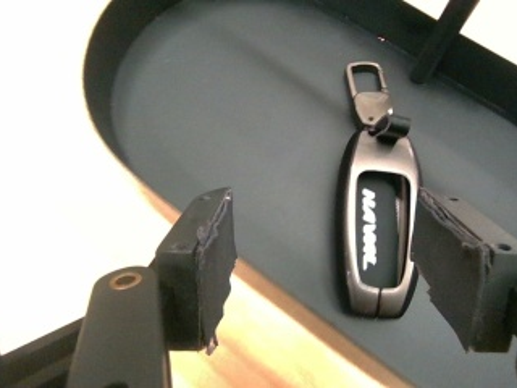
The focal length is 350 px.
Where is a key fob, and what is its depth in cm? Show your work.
Location: (378, 172)
Edge pixels: (374, 316), (380, 141)
Span in pixels = √((380 - 374)² + (316 - 141)²) = 175 px
Actual span ≈ 8.2 cm
Distance = focal length × actual span / span in pixels = 350 × 8.2 / 175 = 16.4 cm
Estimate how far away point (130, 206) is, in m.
0.176
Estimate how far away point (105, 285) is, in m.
0.064
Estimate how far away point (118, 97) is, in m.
0.193
